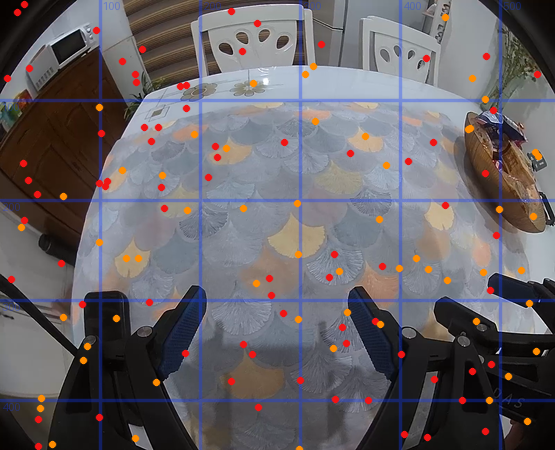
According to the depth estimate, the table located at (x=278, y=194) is 23.6 cm from the camera.
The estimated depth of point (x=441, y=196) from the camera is 23.0 cm.
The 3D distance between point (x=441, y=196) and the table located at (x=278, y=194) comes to 23.2 cm.
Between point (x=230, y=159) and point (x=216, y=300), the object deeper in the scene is point (x=230, y=159).
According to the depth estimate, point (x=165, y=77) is 121.7 cm from the camera.
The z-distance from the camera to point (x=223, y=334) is 17.6 cm.
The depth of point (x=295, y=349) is 16.9 cm.
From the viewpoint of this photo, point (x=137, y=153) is 27.9 cm away.
